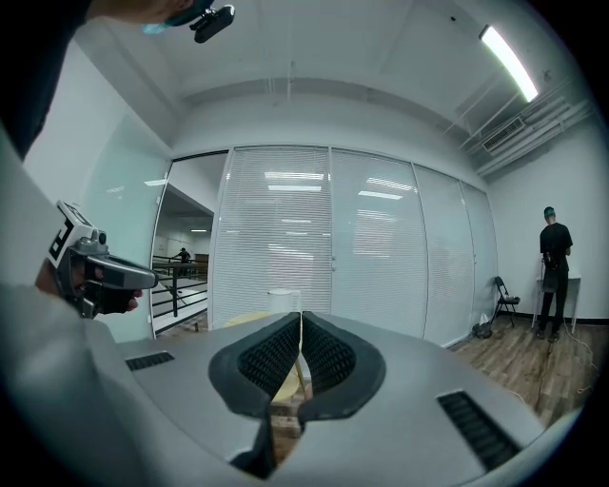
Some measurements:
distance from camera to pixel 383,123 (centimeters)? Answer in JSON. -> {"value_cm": 159.0}
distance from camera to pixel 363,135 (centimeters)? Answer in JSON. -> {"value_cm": 152.6}
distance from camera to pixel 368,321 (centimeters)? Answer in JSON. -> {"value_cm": 123.1}
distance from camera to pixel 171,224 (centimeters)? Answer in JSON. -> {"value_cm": 371.7}
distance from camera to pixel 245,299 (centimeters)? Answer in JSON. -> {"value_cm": 122.9}
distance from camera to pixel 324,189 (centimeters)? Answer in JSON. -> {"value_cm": 141.9}
